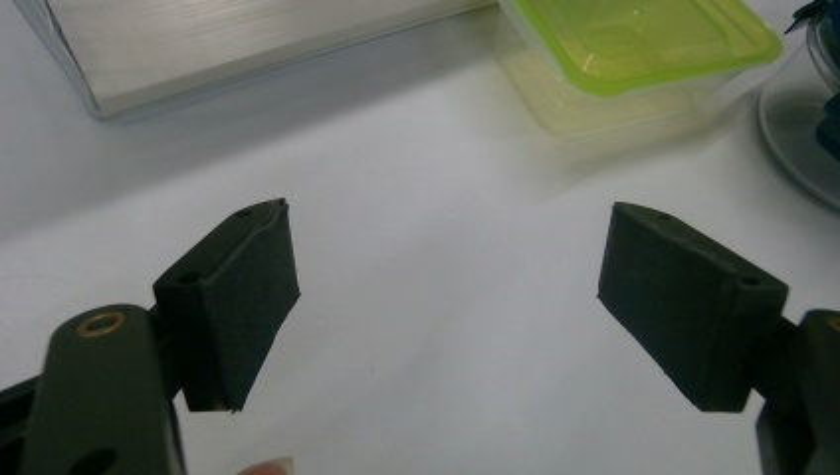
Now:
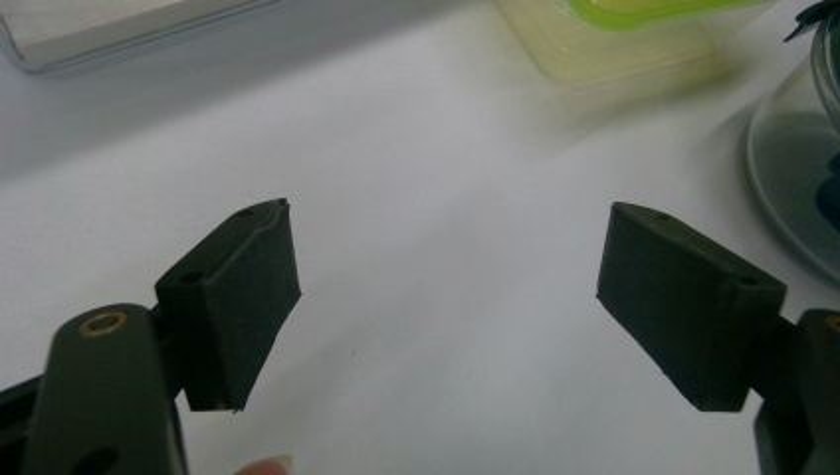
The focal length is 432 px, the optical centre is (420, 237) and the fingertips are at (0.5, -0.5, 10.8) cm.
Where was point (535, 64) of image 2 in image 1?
[534, 116]
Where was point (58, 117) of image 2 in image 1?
[122, 157]
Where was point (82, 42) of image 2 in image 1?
[146, 94]
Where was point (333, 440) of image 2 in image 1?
[330, 446]
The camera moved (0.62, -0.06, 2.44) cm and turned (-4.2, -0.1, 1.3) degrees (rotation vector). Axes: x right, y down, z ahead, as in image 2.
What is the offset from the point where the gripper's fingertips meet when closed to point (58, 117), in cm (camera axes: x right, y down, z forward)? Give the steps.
Same point in image 1: (122, 157)
Lens distortion: small
With the camera's turn undone = (122, 157) rotated by (4.2, 0.1, -1.3) degrees = (116, 131)
Disparity in x = 116 - 58 = 58 px
Pixels from centre = 116 - 420 = -304 px
Depth = (focal length * move right - pixels from centre * move ahead) / disparity = (432 * 0.62 - (-304) * 2.44) / 58 = (267.84 - (-741.76)) / 58 = 1009.6 / 58 = 17.4 cm
Right of the camera ≈ -14.8 cm
Down from the camera ≈ -4.9 cm
From the fingertips = (right, down, depth) - fingertips = (-14.8, -4.9, 17.4) - (0.5, -0.5, 10.8) = (-15.3, -4.4, 6.6) cm
Between the fingers? no
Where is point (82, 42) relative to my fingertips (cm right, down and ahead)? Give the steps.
Same point in image 1: (146, 94)
Lens distortion: small
With the camera's turn undone = (146, 94) rotated by (4.2, 0.1, -1.3) degrees = (136, 65)
Disparity in x = 136 - 82 = 54 px
Pixels from centre = 136 - 420 = -284 px
Depth = (focal length * move right - pixels from centre * move ahead) / disparity = (432 * 0.62 - (-284) * 2.44) / 54 = (267.84 - (-692.96)) / 54 = 960.8 / 54 = 17.8 cm
Right of the camera ≈ -14.1 cm
Down from the camera ≈ -8.2 cm
From the fingertips = (right, down, depth) - fingertips = (-14.1, -8.2, 17.8) - (0.5, -0.5, 10.8) = (-14.6, -7.7, 7.0) cm
Between the fingers? no
